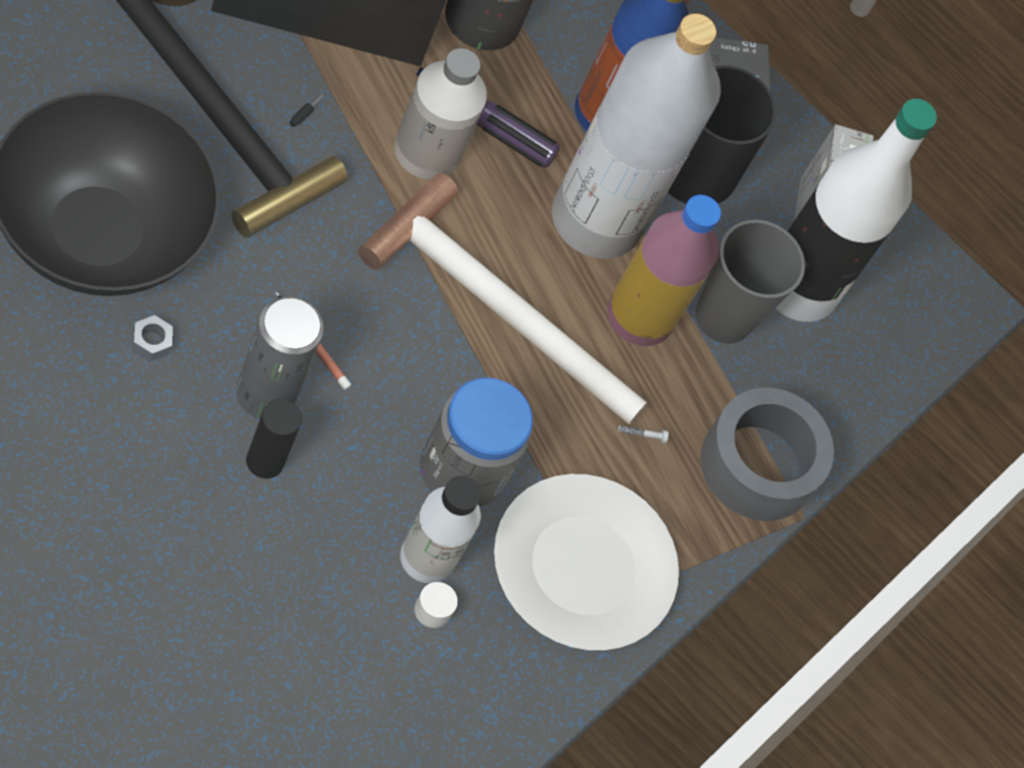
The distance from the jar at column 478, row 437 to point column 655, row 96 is 32cm.
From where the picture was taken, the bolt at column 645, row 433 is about 243cm away.
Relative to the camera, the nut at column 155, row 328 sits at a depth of 236cm.
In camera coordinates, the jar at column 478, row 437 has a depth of 227cm.
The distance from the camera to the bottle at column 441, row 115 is 241cm.
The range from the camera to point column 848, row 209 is 237cm.
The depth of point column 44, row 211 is 239cm.
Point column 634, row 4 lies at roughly 244cm from the camera.
